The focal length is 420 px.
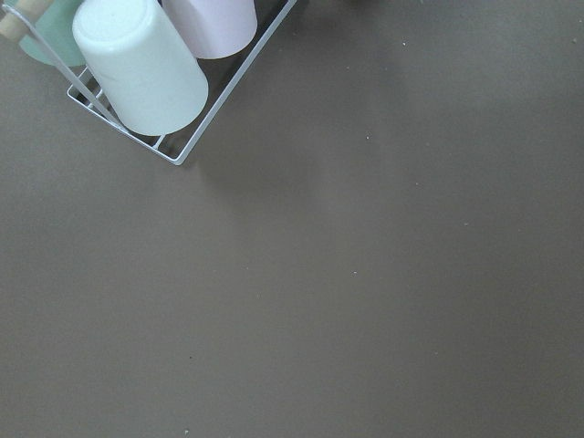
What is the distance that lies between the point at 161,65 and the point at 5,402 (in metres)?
0.329

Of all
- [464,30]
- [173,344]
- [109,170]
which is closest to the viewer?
[173,344]

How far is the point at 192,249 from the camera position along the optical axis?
40.3cm

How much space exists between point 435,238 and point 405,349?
0.355ft

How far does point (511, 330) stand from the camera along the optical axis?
39.2cm

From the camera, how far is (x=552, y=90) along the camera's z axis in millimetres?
436

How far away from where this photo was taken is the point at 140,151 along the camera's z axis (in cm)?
42.0

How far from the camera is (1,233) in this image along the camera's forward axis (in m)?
0.404

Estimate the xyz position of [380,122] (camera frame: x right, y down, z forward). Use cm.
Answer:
(8.9, -10.0, 42.8)

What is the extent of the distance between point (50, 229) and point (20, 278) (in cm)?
5.3

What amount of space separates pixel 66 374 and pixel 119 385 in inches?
1.98

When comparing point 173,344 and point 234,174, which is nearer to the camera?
point 173,344

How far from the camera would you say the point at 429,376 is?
1.261 ft

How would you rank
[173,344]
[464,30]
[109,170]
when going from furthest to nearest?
[464,30] → [109,170] → [173,344]

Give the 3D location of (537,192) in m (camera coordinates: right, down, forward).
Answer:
(0.241, -0.028, 0.416)

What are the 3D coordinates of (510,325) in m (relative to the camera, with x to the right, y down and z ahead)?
(0.202, 0.096, 0.393)

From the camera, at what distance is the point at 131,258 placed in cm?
40.1

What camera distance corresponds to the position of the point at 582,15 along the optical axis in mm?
452

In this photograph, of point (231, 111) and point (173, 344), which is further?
point (231, 111)

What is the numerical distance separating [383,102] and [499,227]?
16.8 centimetres

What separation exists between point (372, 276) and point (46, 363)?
30.9cm

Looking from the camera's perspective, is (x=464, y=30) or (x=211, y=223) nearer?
(x=211, y=223)

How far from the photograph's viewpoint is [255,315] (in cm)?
39.3
